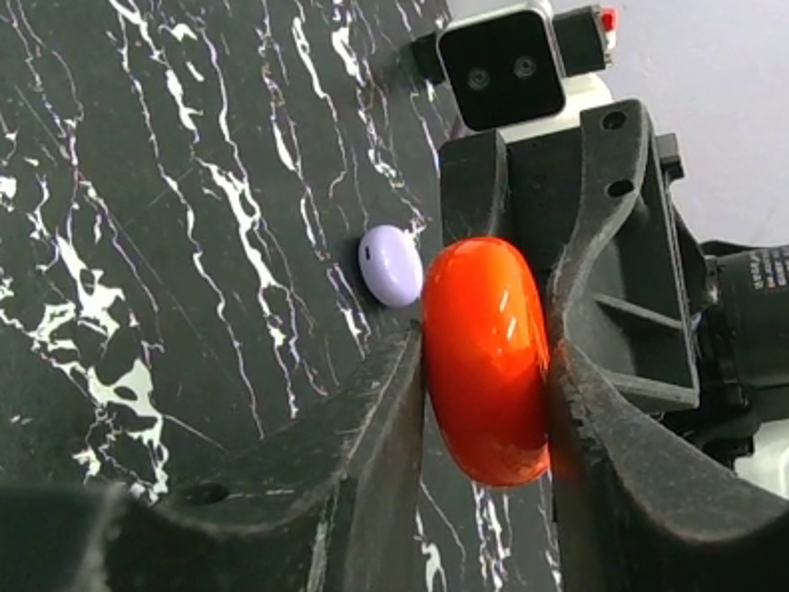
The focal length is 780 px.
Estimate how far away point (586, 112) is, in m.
0.26
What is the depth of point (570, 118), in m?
0.29
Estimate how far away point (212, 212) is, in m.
0.35
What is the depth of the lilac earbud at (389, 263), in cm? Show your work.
True size ≈ 4.8 cm
Edges: (378, 228), (404, 306)
Size in pixels = √((404 − 378)² + (306 − 228)²) = 82 px
Distance = focal length × true size / size in pixels = 780 × 4.8 / 82 = 45.7 cm
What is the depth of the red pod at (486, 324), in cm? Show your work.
True size ≈ 4.6 cm
Edges: (486, 238), (486, 483)
Size in pixels = 483 − 238 = 245 px
Distance = focal length × true size / size in pixels = 780 × 4.6 / 245 = 14.6 cm
